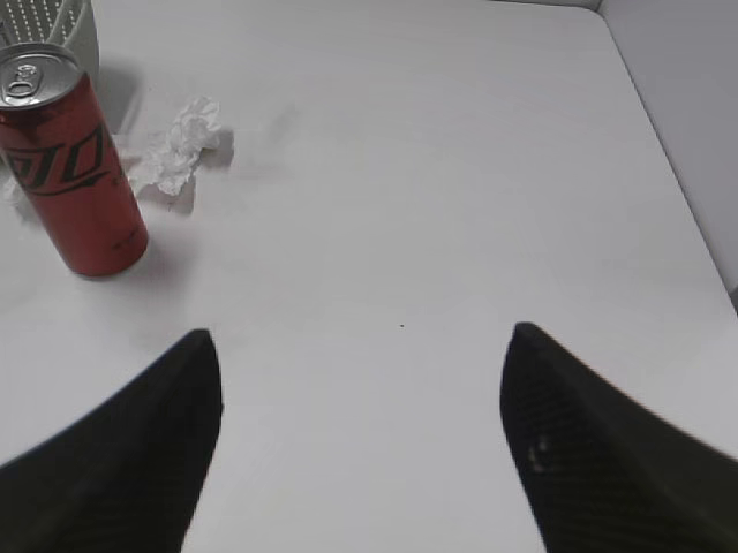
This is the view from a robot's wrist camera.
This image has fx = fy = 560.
Check: the can at (73, 156) nearer than 50 centimetres to camera? Answer: yes
Compute the norm of the vector from the can at (73, 156) to the tissue at (179, 143). Use centimetres. No need to be exact. Don't use digits. Answer: fourteen centimetres
How far is the tissue at (179, 143) from where the picture was taken (centimetres)? No need to be exact. Don't use digits. Answer: forty-three centimetres
